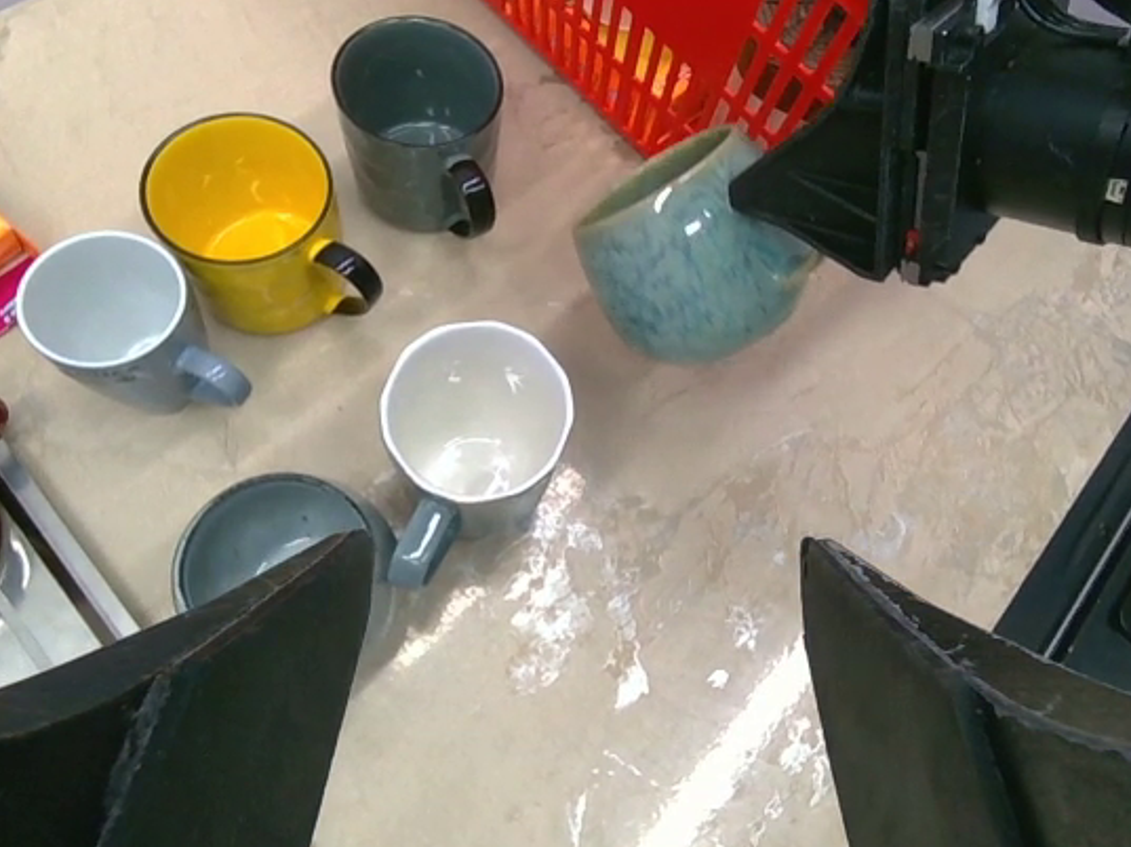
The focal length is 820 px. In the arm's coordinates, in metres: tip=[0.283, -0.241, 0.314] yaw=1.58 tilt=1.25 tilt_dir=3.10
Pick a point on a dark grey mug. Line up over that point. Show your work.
Dark grey mug: pixel (415, 79)
Spot straight below the gripper: (520, 691)
Offset right in the image ≈ -0.080 m
Offset up in the image ≈ 0.334 m
Image right, in the arm's axes = (cos(yaw), sin(yaw)) = (cos(1.58), sin(1.58)) = (-0.009, 1.000)
Image up, in the arm's axes = (-sin(yaw), cos(yaw)) = (-1.000, -0.009)
Move = offset right × image right + offset up × image up = -0.080 × (-0.009, 1.000) + 0.334 × (-1.000, -0.009) = (-0.333, -0.083) m
Target = tip + move = (0.283, -0.241) + (-0.333, -0.083) = (-0.050, -0.324) m
Distance to move = √((-0.333)² + (-0.083)²) = 0.343 m
Lined up to begin with (within 0.02 m)? 0.343 ≥ 0.02, so no
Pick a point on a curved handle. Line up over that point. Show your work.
Curved handle: pixel (430, 536)
Spot straight below the gripper: (520, 691)
Offset right in the image ≈ -0.044 m
Offset up in the image ≈ 0.052 m
Image right, in the arm's axes = (cos(yaw), sin(yaw)) = (cos(1.58), sin(1.58)) = (-0.009, 1.000)
Image up, in the arm's axes = (-sin(yaw), cos(yaw)) = (-1.000, -0.009)
Move = offset right × image right + offset up × image up = -0.044 × (-0.009, 1.000) + 0.052 × (-1.000, -0.009) = (-0.052, -0.044) m
Target = tip + move = (0.283, -0.241) + (-0.052, -0.044) = (0.231, -0.285) m
Distance to move = √((-0.052)² + (-0.044)²) = 0.068 m
Lined up to begin with (within 0.02 m)? 0.068 ≥ 0.02, so no
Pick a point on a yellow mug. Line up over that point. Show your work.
Yellow mug: pixel (239, 184)
Spot straight below the gripper: (520, 691)
Offset right in the image ≈ -0.167 m
Offset up in the image ≈ 0.255 m
Image right, in the arm's axes = (cos(yaw), sin(yaw)) = (cos(1.58), sin(1.58)) = (-0.009, 1.000)
Image up, in the arm's axes = (-sin(yaw), cos(yaw)) = (-1.000, -0.009)
Move = offset right × image right + offset up × image up = -0.167 × (-0.009, 1.000) + 0.255 × (-1.000, -0.009) = (-0.253, -0.169) m
Target = tip + move = (0.283, -0.241) + (-0.253, -0.169) = (0.030, -0.410) m
Distance to move = √((-0.253)² + (-0.169)²) = 0.304 m
Lined up to begin with (within 0.02 m)? 0.304 ≥ 0.02, so no
